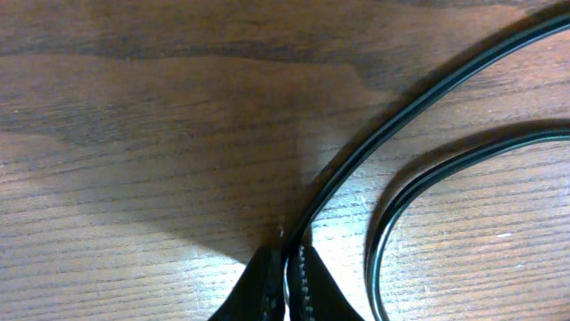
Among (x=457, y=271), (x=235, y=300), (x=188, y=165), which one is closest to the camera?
(x=235, y=300)

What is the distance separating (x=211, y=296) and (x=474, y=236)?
0.09 meters

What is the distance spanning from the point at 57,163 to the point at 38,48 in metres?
0.03

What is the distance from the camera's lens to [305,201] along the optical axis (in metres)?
0.09

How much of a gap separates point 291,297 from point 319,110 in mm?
59

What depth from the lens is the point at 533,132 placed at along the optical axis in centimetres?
8.4

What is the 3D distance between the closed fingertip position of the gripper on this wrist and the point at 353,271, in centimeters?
2.5

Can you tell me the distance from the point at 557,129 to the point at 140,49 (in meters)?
0.12

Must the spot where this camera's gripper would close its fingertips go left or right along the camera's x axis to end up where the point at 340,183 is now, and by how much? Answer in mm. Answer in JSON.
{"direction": "right", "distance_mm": 17}

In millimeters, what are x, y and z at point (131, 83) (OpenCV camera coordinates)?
(-39, -19, 71)

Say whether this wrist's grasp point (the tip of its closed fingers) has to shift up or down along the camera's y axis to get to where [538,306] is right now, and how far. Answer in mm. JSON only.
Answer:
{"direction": "down", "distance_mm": 25}

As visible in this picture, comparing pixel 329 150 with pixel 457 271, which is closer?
pixel 329 150

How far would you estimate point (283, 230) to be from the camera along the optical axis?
0.301 feet

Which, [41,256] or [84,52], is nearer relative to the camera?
[84,52]

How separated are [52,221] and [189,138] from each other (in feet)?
0.17

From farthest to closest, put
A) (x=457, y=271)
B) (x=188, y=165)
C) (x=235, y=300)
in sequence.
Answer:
(x=457, y=271)
(x=188, y=165)
(x=235, y=300)

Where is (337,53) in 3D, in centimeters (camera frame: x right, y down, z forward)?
(1.3, -2.7, 7.2)

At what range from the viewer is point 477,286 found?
10.8 centimetres

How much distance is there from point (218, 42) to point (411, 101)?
0.05 metres

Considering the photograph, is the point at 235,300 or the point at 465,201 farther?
the point at 465,201

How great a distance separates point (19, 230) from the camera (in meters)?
0.09

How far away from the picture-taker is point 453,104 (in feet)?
0.26

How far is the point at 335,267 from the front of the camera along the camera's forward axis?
0.10 meters

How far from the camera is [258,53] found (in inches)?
2.78

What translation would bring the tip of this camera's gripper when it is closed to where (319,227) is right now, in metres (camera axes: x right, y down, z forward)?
(0.011, -0.012, -0.003)

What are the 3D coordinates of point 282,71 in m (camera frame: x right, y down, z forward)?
(-0.001, -0.022, 0.073)

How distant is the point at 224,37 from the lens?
2.71 inches
